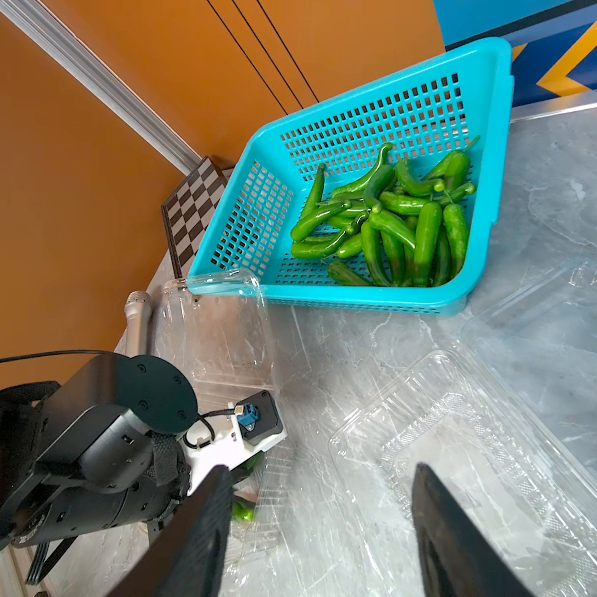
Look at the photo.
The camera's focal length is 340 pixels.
Are the gripper fingertips closer than 9.2 inches to the pepper at 350,187? Write 1 for yes and 0 for no.

0

Are the gripper fingertips closer than 7 inches to the teal basket at 427,108? Write 1 for yes and 0 for no.

0

